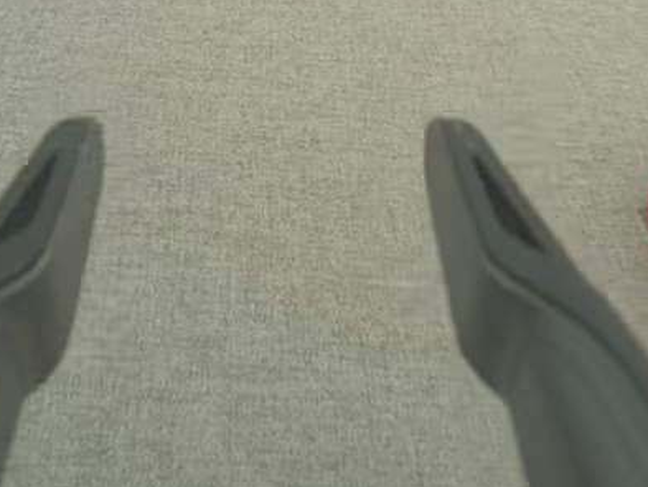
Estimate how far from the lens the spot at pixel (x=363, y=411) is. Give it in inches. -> It's about 7.7 inches away.
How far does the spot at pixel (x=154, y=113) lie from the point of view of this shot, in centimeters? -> The camera is 24.3 centimeters from the spot at pixel (x=154, y=113).
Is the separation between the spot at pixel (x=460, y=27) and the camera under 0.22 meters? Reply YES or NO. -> NO.
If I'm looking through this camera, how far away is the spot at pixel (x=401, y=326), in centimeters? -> Looks like 20.9 centimeters.
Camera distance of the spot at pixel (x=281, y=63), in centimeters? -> Around 26.6 centimeters.
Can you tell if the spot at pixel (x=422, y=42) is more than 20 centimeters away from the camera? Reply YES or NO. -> YES.
